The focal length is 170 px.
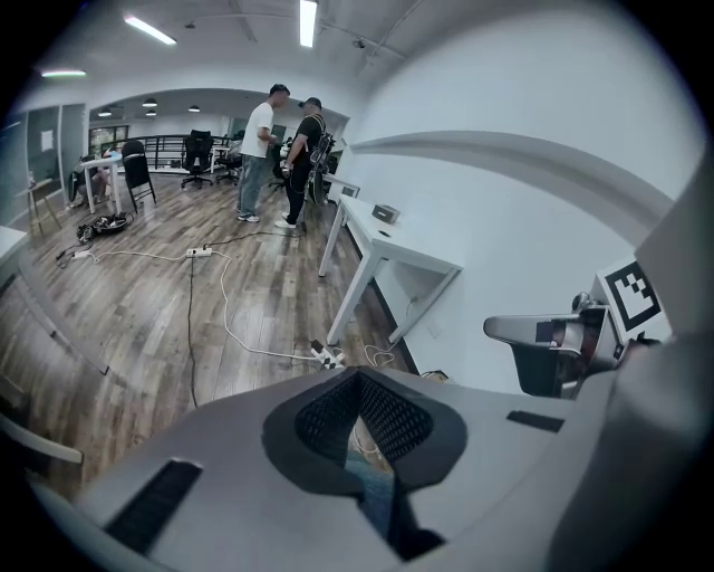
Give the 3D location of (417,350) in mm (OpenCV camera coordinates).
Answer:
(451, 473, 1153)

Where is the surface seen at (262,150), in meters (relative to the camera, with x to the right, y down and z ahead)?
(-1.172, -1.701, 1.609)

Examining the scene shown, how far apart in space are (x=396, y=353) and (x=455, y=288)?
2.241 ft

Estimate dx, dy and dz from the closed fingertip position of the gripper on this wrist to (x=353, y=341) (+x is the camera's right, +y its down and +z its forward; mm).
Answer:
(-33, 360, 1109)

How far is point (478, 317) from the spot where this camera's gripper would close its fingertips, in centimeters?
93.7

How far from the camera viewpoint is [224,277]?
1177 millimetres

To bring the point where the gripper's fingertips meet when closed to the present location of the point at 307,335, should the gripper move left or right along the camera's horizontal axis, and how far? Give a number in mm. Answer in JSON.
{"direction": "left", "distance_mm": 346}

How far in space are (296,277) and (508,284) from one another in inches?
61.23

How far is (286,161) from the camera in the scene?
1.634m

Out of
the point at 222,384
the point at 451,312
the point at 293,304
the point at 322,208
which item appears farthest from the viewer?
the point at 322,208

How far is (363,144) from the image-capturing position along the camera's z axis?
2635mm

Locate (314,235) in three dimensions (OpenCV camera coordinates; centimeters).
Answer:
(-61.9, -74.3, 236.8)

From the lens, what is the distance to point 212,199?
217.2cm

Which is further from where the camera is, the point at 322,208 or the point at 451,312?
the point at 322,208

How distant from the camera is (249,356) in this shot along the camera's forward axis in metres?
0.838

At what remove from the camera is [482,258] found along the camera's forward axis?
0.775m

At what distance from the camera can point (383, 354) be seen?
4.003 ft

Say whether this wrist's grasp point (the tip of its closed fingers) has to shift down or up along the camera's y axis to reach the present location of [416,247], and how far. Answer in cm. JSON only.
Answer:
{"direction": "up", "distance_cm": 24.2}

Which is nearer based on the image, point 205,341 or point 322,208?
point 205,341

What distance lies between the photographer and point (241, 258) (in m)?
1.425

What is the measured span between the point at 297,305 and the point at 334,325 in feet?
1.391

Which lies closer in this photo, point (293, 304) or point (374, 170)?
point (293, 304)

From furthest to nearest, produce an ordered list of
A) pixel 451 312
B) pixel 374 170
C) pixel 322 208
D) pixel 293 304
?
pixel 322 208 → pixel 374 170 → pixel 293 304 → pixel 451 312

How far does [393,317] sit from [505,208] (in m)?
1.163

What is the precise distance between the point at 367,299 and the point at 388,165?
1.686 meters

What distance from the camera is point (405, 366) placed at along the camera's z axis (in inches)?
47.06

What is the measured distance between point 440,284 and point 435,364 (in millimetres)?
528
